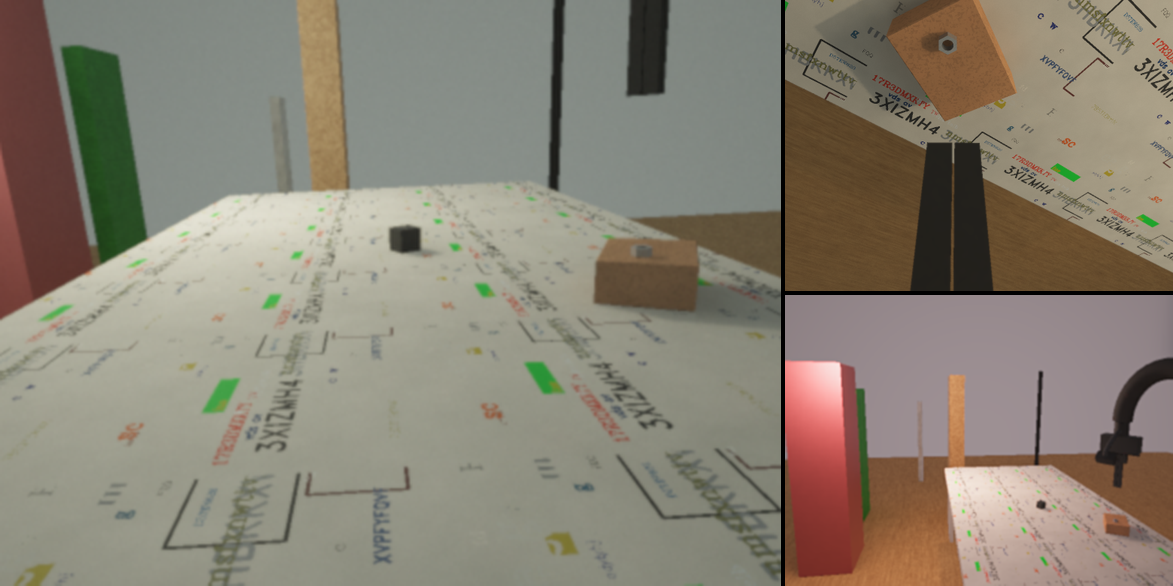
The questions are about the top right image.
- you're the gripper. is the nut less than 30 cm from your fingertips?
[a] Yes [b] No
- [a] Yes
